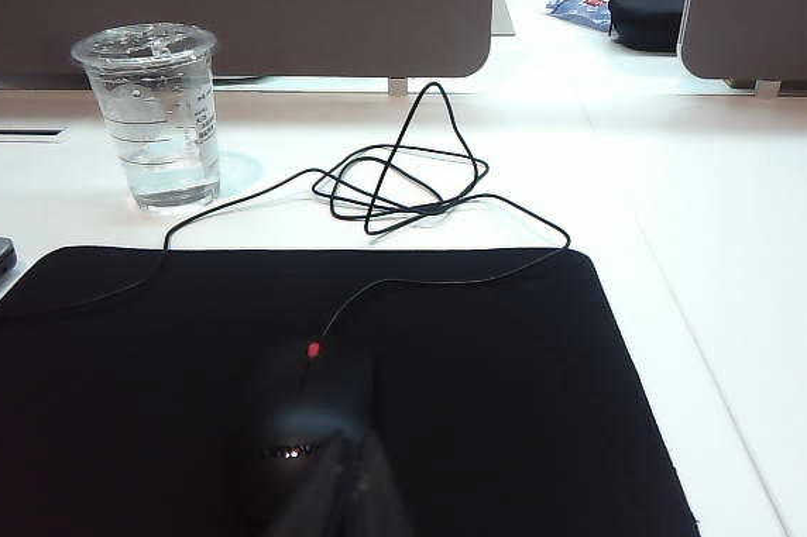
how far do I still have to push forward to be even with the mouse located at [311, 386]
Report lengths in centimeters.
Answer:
13.6 centimeters
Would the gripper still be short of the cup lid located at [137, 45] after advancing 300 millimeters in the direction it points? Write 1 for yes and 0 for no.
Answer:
1
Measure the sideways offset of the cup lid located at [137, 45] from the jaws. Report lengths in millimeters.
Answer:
left 189 millimeters
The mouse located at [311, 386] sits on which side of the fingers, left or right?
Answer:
left
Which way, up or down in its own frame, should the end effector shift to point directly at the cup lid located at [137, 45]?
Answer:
down
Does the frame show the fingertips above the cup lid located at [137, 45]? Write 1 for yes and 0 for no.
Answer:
0
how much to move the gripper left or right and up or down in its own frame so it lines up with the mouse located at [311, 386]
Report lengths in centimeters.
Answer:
left 4.1 centimeters and down 13.2 centimeters
